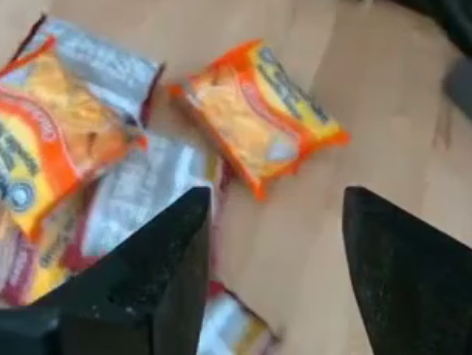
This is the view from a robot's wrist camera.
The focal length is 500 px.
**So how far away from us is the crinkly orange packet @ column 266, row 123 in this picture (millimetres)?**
Looks like 452 mm.

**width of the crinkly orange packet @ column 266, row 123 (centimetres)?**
About 12.4 cm.

